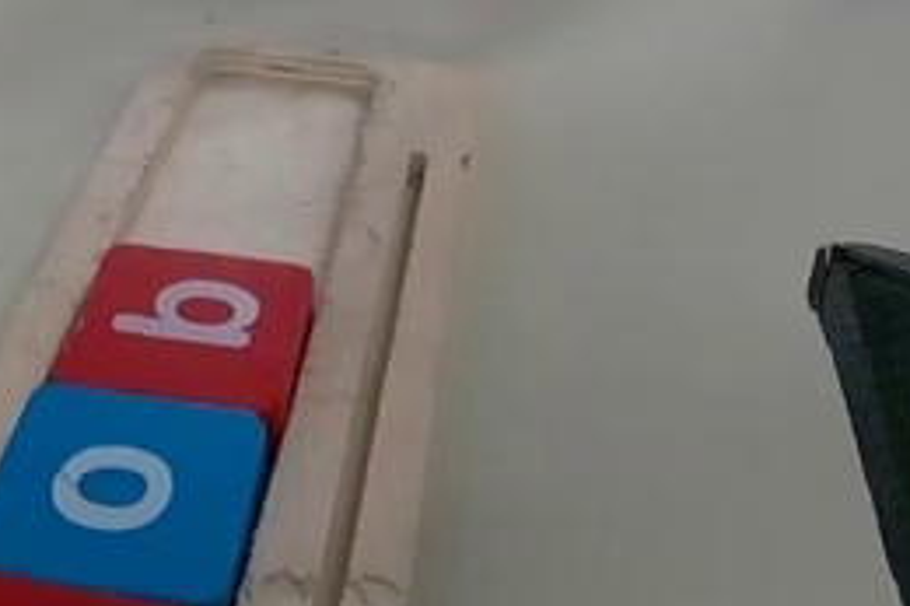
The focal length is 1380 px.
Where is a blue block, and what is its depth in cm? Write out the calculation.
Position in the image: (120, 492)
Edge pixels: (2, 465), (255, 522)
Size in pixels = √((255 − 2)² + (522 − 465)²) = 259 px
Actual size ≈ 3.0 cm
Distance = focal length × actual size ÷ size in pixels = 1380 × 3.0 ÷ 259 = 16.0 cm
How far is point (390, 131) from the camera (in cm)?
22.6
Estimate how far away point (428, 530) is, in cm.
16.4
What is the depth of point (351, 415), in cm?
17.0
